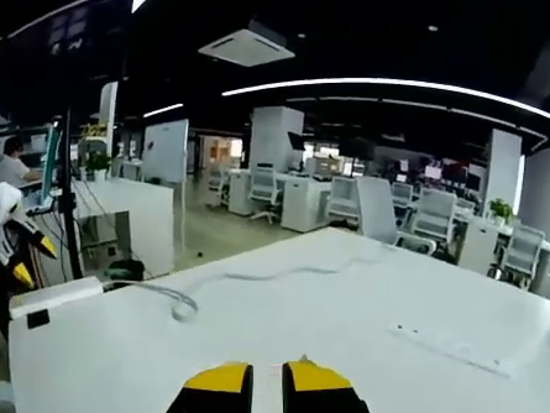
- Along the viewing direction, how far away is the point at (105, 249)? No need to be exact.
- Around 94 inches.
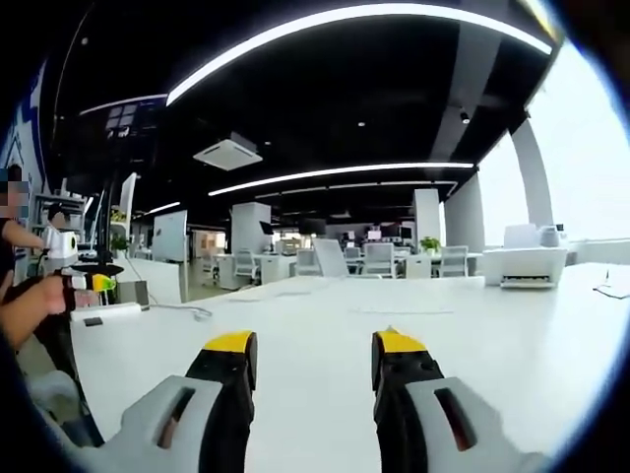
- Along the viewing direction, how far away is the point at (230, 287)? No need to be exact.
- Around 158 inches.
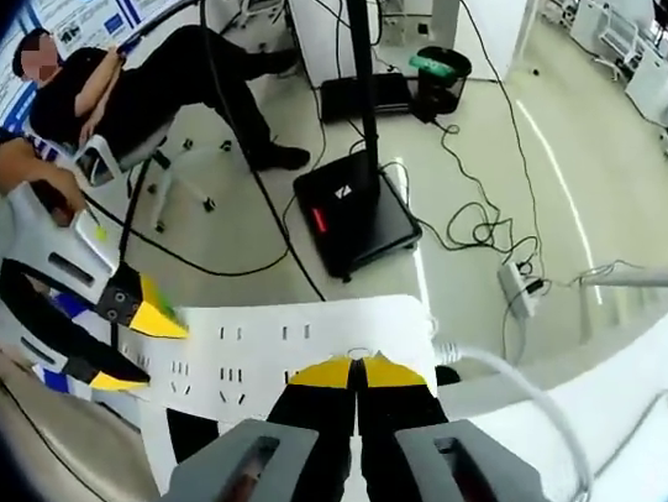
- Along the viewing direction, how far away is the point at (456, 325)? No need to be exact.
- Around 31 inches.
